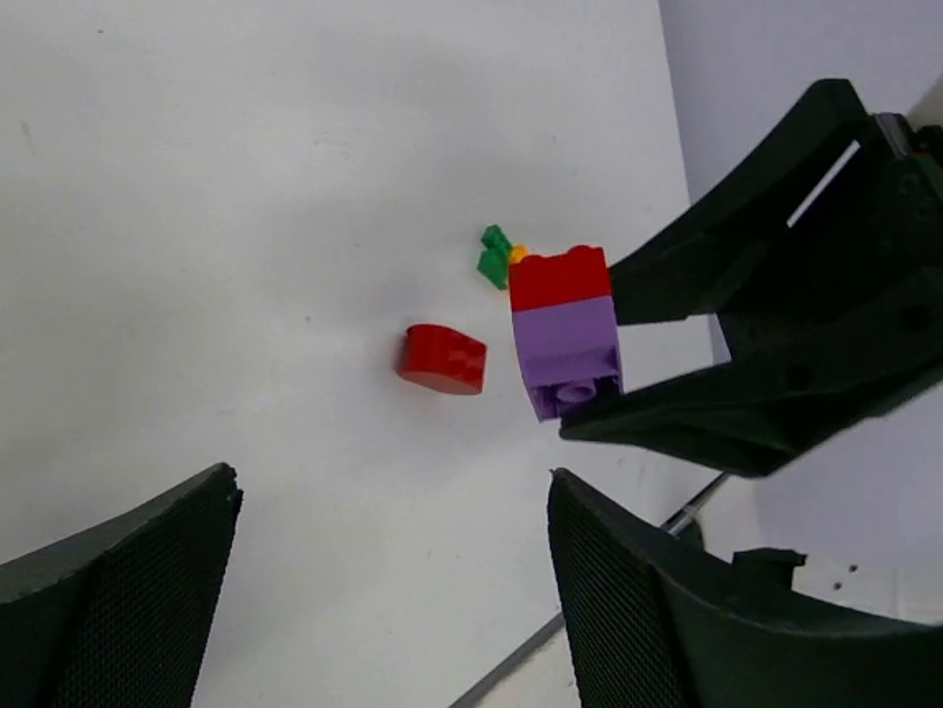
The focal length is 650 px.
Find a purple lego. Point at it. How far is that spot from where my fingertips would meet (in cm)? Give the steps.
Where the fingertips would meet: at (388, 476), depth ≈ 14.9 cm
Purple lego: at (568, 349), depth ≈ 20.6 cm
Forward = object depth - fingertip depth = 20.6 - 14.9 = 5.7 cm
Right of the fingertips ≈ 5.5 cm
Down from the fingertips ≈ -3.3 cm
Distance = √(forward² + right² + down²) = √(5.7² + 5.5² + (-3.3)²) = 8.6 cm
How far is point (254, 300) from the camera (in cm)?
35.6
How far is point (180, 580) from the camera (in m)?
0.114
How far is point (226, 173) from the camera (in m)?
0.347
